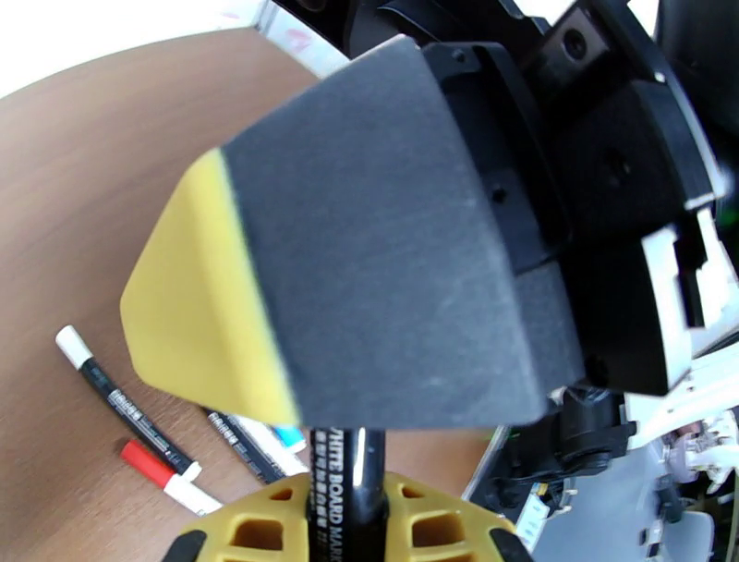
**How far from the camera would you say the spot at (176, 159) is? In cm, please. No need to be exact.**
About 36 centimetres

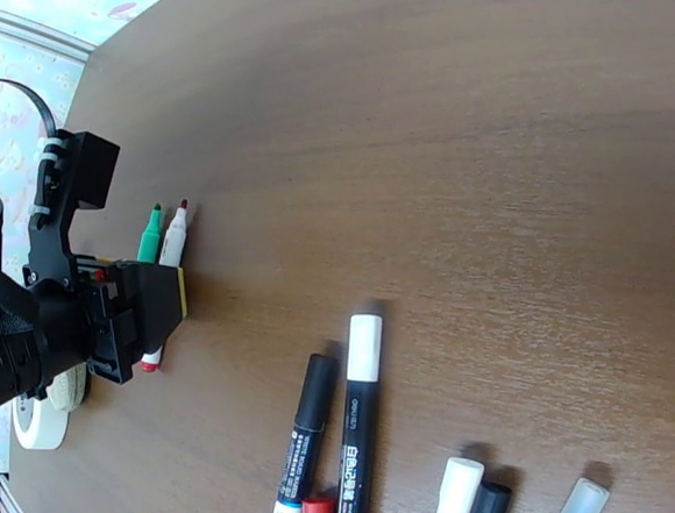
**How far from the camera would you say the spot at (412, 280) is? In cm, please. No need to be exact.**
About 24 centimetres

